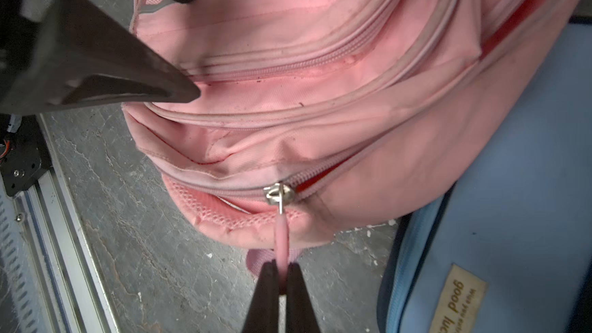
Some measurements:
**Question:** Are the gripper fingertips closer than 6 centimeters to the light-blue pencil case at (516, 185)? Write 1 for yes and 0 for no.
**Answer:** 0

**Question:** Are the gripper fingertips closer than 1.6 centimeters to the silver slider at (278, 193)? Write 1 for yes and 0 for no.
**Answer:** 0

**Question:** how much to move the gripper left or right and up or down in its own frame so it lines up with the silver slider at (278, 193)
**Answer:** left by 0.1 centimeters, up by 2.1 centimeters

